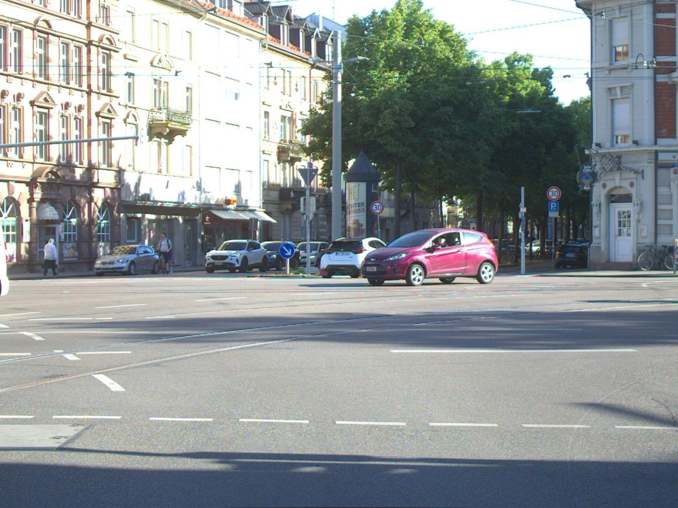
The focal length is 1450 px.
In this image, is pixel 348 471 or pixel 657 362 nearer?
pixel 348 471

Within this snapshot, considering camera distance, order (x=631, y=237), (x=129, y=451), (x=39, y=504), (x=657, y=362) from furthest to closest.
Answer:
(x=631, y=237)
(x=657, y=362)
(x=129, y=451)
(x=39, y=504)

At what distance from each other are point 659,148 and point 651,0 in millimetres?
5942

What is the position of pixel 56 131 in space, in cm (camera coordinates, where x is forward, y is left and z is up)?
(6936, 1352, 581)

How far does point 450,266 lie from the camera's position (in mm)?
37002

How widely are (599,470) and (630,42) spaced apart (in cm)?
5177

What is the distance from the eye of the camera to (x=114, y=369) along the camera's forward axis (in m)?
14.7

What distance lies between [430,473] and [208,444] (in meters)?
1.66

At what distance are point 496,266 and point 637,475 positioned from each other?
95.4ft

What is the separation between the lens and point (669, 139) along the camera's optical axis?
57.5m

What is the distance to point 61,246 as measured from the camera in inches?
2554

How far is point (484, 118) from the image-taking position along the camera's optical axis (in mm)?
70775

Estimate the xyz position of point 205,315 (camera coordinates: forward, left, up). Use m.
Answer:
(23.50, 2.16, -0.98)

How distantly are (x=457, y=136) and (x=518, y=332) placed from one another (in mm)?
49082

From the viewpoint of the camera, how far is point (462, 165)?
74529 millimetres

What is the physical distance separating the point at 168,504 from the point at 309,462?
5.14ft

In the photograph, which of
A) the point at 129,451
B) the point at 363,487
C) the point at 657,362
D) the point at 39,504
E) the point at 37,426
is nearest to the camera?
the point at 39,504

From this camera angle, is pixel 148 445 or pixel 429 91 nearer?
pixel 148 445

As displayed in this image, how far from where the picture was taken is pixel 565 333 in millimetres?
19939

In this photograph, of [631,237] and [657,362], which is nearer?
[657,362]

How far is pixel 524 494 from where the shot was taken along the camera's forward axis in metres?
8.33

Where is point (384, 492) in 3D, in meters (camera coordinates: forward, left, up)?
(8.24, -0.26, -1.35)

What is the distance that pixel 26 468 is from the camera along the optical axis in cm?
867
